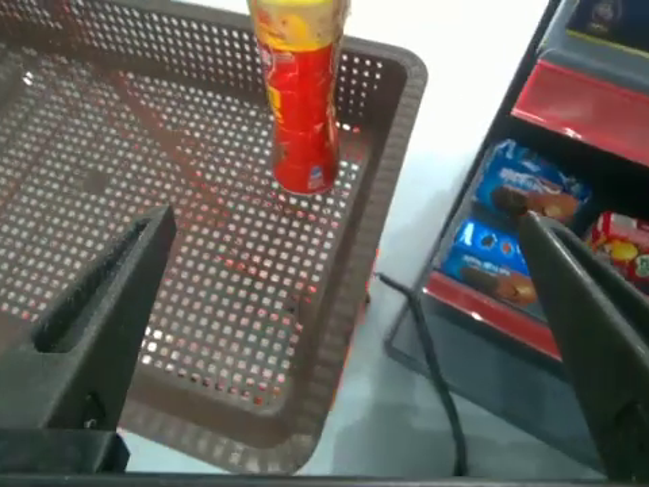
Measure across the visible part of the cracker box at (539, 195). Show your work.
Physical size ~ 14.6 cm
Opposite edges: (485, 166), (574, 214)
Apparent size = sqrt((574 - 485)**2 + (214 - 166)**2) = 101 px
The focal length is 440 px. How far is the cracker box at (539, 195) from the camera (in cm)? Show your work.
Depth = focal length * physical size / apparent size = 440 * 14.6 / 101 = 63.6 cm
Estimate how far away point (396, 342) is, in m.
1.075
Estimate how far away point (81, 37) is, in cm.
47.3
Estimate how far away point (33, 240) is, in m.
0.407
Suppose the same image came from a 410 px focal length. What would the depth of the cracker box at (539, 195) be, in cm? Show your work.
Depth = focal length * physical size / apparent size = 410 * 14.6 / 101 = 59.3 cm
